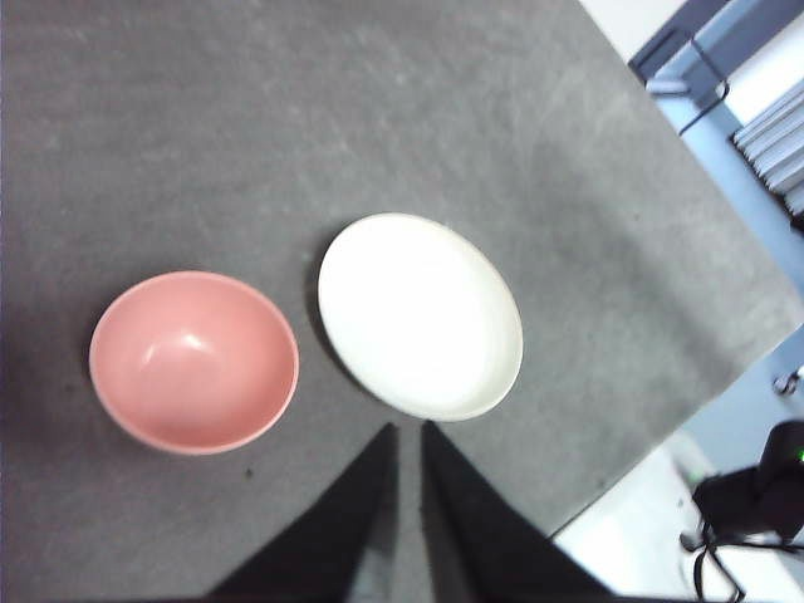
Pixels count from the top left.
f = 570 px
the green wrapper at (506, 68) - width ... no green wrapper visible
the plate at (418, 314) width estimate ... 20.2 cm
bowl pixel ... (194, 359)
